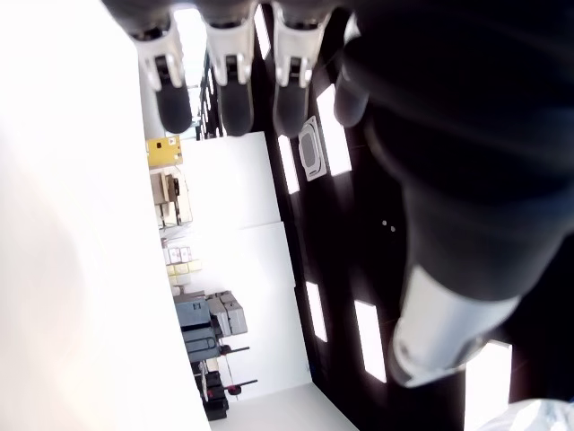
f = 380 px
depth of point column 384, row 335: 361.6 cm
